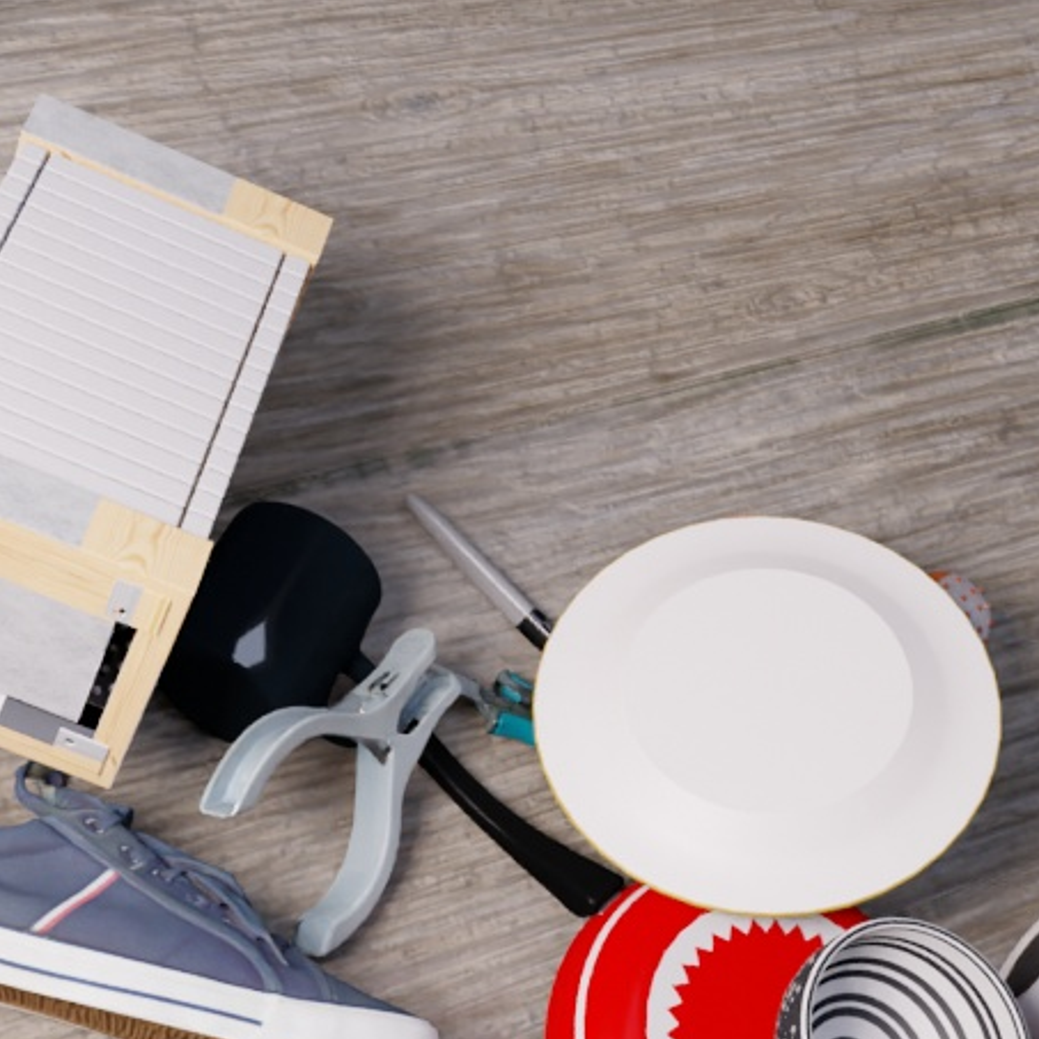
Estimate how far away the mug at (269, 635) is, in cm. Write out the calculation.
Edge pixels: (314, 512), (221, 741)
Real span ≈ 12.2 cm
Span in pixels = √((314 - 221)² + (741 - 512)²) = 247 px
Focal length ≈ 2100 px
Distance = focal length · real span / span in pixels = 2100 · 12.2 / 247 = 103.7 cm
